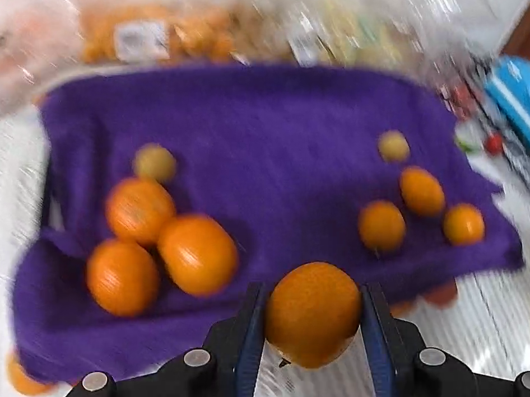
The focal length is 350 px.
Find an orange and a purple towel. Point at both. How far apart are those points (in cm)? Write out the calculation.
Orange: pixel (314, 307), depth ≈ 10.2 cm
Purple towel: pixel (277, 148), depth ≈ 27.4 cm
Difference in the image plane ≈ 8.2 cm
Depth difference = 27.4 - 10.2 = 17.2 cm
Straight-line distance = sqrt(difference in the image plane^2 + depth difference^2) = sqrt(8.2^2 + 17.2^2) = 19.1 cm
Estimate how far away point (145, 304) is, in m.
0.16
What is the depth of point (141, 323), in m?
0.15
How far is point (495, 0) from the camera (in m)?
0.48
